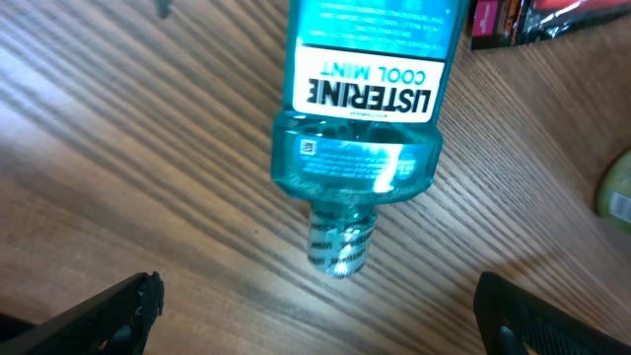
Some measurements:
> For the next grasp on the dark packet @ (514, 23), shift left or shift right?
Right
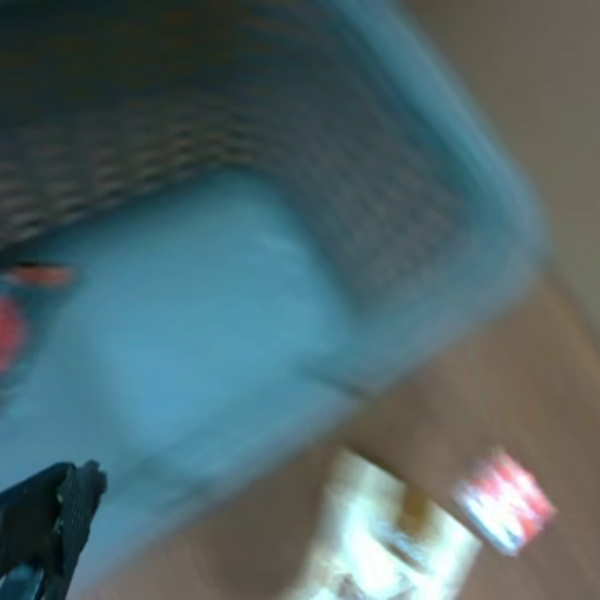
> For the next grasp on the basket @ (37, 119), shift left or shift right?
Left
